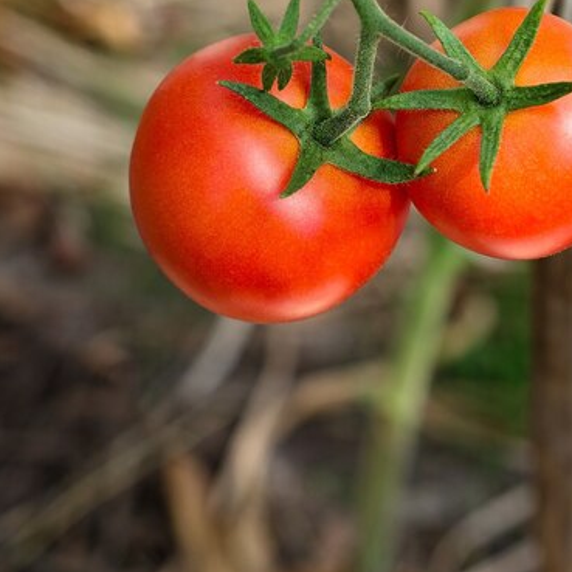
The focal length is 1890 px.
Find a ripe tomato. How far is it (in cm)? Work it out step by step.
Pixel: (242, 200)
Endpoints: (152, 98), (357, 287)
Span in the image = sqrt((357 - 152)^2 + (287 - 98)^2) = 279 px
Real span ≈ 6.8 cm
Depth = focal length * real span / span in the image = 1890 * 6.8 / 279 = 46.1 cm
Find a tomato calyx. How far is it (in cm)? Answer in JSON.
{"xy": [473, 103], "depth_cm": 44.1}
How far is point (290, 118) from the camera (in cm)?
44.5
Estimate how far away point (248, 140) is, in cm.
45.1
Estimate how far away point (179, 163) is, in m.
0.457
